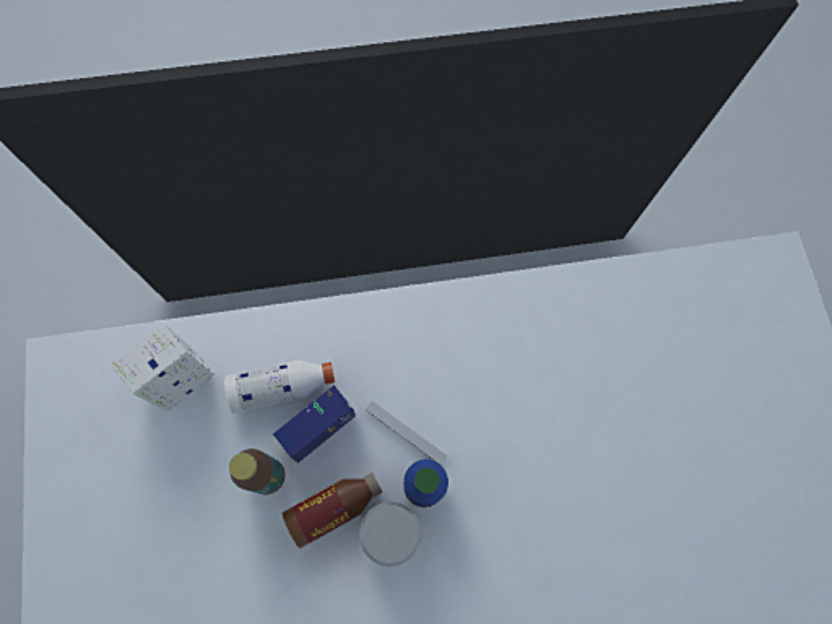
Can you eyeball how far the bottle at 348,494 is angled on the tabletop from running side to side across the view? 29°.
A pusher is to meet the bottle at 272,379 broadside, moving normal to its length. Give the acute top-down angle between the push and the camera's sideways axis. 74°.
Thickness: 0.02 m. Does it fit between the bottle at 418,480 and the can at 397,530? No.
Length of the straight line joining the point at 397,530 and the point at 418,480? 0.06 m.
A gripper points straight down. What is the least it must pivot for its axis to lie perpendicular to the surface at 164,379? 89°.
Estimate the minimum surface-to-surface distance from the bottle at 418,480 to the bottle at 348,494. 0.03 m.
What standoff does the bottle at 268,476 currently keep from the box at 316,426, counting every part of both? 0.02 m.
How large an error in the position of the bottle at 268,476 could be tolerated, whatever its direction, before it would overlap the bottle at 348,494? 0.03 m.
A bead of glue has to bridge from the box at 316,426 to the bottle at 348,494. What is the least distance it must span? 0.05 m.
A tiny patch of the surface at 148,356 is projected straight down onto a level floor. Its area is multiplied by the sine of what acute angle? 90°.
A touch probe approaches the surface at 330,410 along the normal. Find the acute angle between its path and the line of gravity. 1°.
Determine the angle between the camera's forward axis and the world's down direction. 18°.
